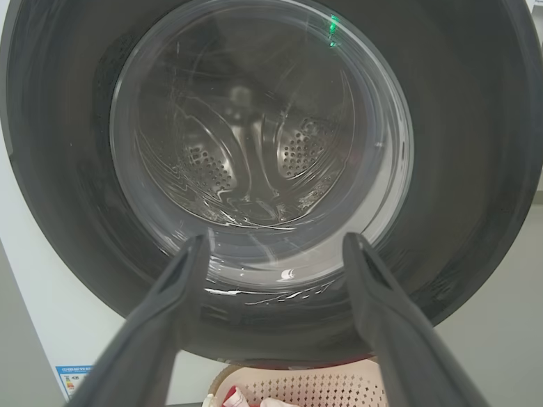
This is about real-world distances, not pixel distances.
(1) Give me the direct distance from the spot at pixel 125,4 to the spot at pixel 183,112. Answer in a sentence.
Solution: In the real scene, the spot at pixel 125,4 and the spot at pixel 183,112 are separated by 12.6 cm, point to point.
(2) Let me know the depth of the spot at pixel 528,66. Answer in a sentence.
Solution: The spot at pixel 528,66 has a depth from the camera of 25.6 cm.
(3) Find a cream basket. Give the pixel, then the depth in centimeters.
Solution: 310,385, 56.9 cm
